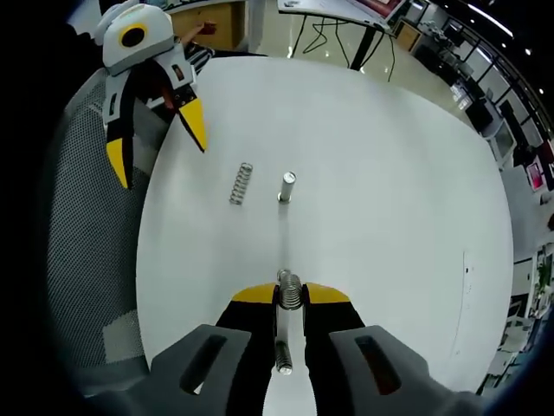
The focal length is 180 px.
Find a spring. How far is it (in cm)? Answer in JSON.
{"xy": [245, 171], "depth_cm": 22.8}
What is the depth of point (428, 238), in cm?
23.1
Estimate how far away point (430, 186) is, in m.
0.264
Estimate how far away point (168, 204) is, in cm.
20.8
